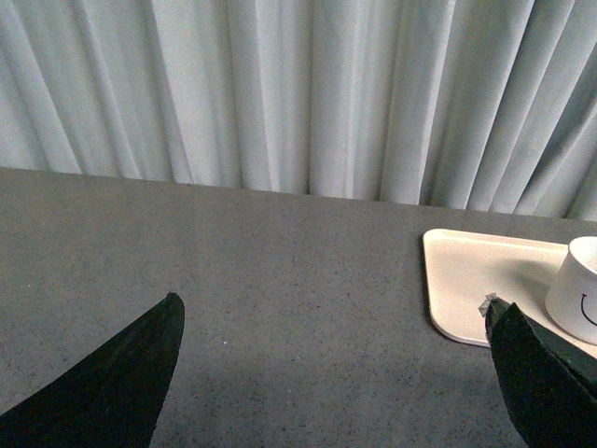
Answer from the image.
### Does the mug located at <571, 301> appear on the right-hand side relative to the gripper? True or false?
true

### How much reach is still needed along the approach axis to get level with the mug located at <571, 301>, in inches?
9

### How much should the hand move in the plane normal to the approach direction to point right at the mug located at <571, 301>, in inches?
11 to the right, then 7 down

